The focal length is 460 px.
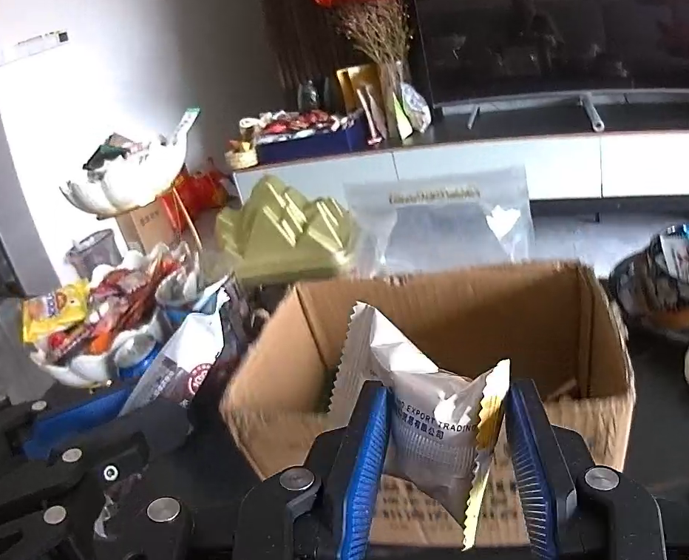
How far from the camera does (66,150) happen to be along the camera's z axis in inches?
76.88

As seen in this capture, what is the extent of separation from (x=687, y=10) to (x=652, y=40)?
175 mm

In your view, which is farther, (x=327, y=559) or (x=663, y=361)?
(x=663, y=361)

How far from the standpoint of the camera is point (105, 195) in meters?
0.504

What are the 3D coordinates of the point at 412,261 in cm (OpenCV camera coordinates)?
(7.5, -2.0, 50.0)

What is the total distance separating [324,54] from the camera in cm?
163.1

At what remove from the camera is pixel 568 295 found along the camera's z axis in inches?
11.98

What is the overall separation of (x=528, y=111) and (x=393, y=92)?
1.540 ft

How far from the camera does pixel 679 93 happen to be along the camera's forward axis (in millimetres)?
1125

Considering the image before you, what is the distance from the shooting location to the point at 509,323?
13.02 inches

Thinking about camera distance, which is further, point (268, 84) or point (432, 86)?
point (268, 84)

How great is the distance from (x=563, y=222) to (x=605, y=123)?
0.403m

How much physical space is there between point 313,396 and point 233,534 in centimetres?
30.6

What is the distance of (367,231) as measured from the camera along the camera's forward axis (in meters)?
0.506

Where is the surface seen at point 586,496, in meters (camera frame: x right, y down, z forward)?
(0.041, 0.040, 0.066)

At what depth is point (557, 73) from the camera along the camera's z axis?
1.290 m

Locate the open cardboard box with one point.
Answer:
(596, 345)

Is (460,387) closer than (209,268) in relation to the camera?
Yes
